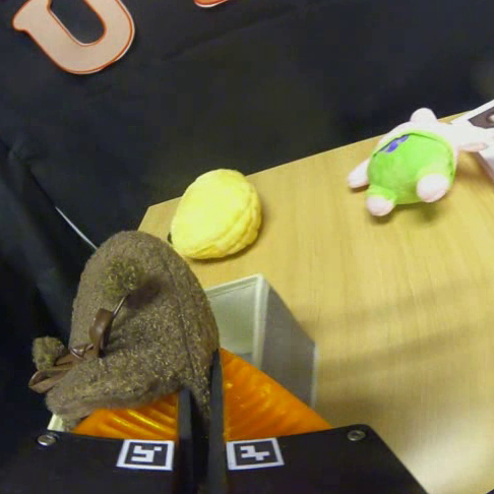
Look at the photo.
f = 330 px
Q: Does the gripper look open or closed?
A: Mostly closed
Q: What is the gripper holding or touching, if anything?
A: It appears to be holding a fuzzy brown item with a cord and small pom-poms.
Q: The yellow bumpy plush ball seen at (x=214, y=213) less wide than 71 millimetres? (Y/N)
A: N
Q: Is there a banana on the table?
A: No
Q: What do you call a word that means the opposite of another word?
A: An antonym
